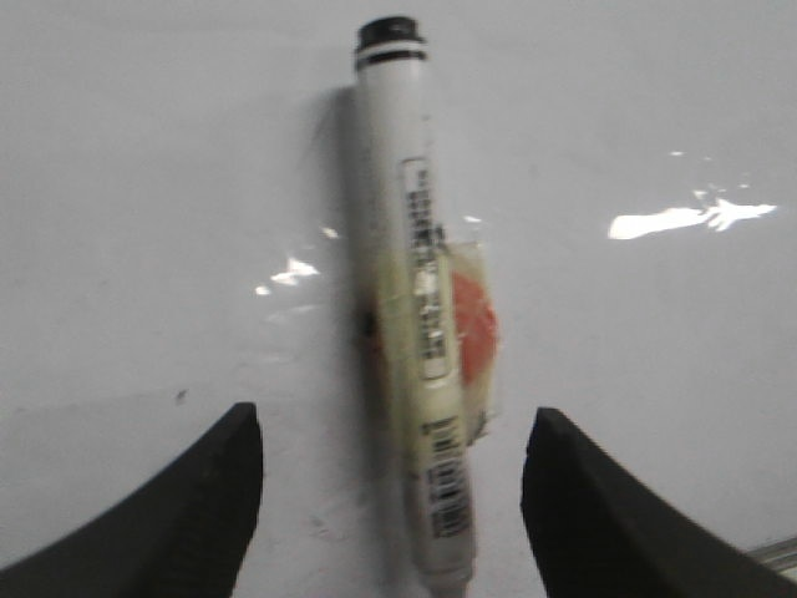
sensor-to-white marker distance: 12.9 cm
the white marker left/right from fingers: 0.3 cm right
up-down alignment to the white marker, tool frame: 2.7 cm up
